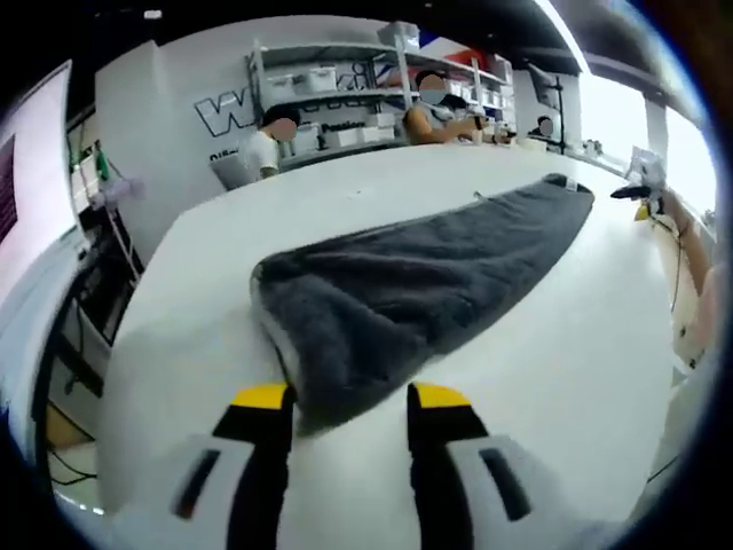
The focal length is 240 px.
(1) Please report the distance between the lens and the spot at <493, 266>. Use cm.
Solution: 18.0
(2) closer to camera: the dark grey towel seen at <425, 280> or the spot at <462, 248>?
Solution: dark grey towel seen at <425, 280>
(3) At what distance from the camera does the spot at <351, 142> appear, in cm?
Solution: 212.0
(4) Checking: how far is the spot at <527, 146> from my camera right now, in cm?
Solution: 111.0
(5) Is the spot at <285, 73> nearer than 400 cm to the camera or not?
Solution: yes
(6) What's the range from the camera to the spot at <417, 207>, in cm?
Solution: 36.6
